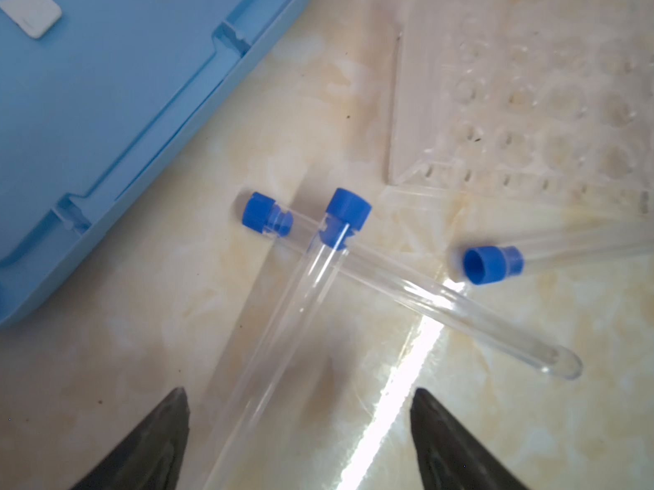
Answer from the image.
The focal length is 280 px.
[request] When listing objects in order starting from the image's left edge, does the test tube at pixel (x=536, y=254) come before or after the gripper?
[reply] After.
[request] If a hand at the photo's centre reaches for the blue lid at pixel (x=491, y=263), does it go left or right?
[reply] Right.
[request] To bring the test tube to the middle of the view, should the viewport pan right or left?
[reply] Right.
[request] To get the blue lid farther from the gripper, should someone slide it right or left in the camera image?
[reply] Right.
